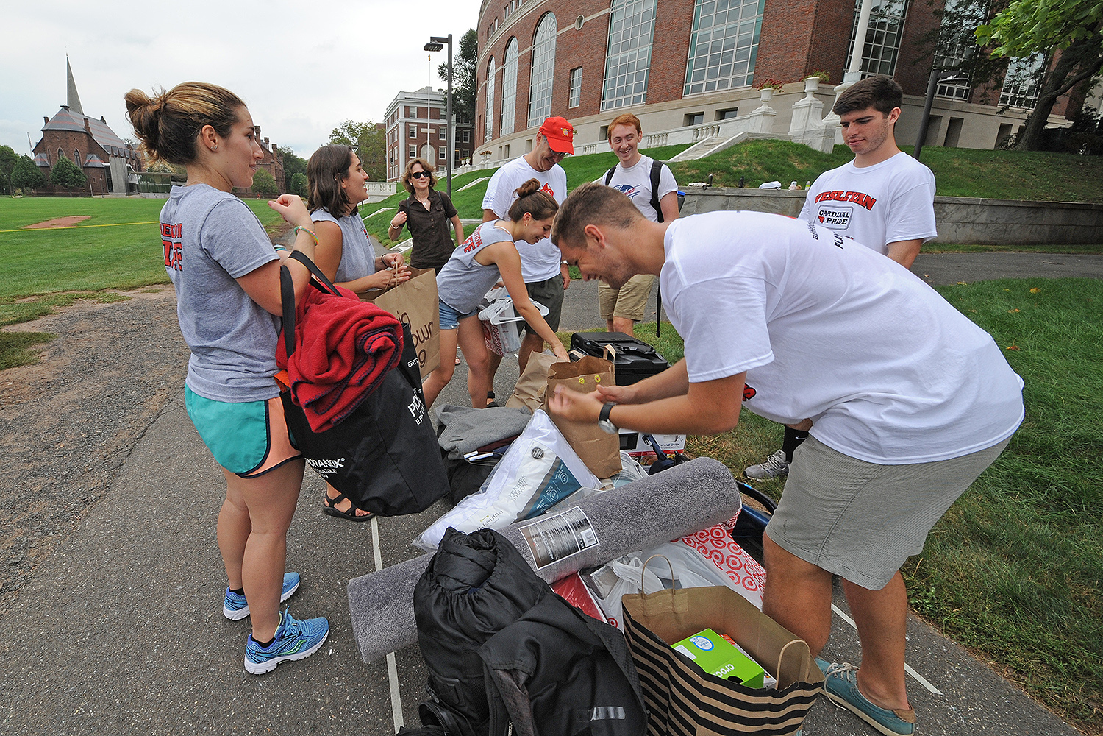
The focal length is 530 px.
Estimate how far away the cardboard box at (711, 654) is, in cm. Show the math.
Edge pixels: (691, 635), (762, 687)
Physical span: about 27.6 cm
Span in the image = sqrt((762 - 691)^2 + (687 - 635)^2) = 88 px
Depth = focal length * physical span / span in the image = 530 * 27.6 / 88 = 166.2 cm
